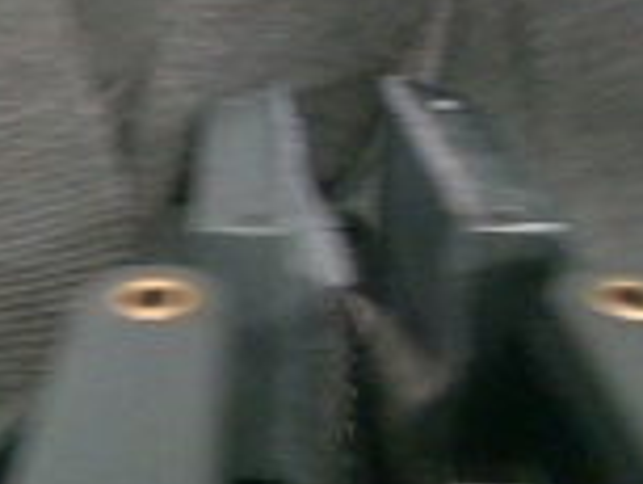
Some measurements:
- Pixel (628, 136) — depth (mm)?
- 126 millimeters
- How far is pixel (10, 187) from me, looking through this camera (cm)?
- 9.5 centimeters
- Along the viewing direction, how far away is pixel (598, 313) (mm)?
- 76 millimeters
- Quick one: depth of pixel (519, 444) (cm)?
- 8.5 centimeters
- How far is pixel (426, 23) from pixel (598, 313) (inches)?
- 2.4 inches
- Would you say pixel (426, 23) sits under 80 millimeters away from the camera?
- no
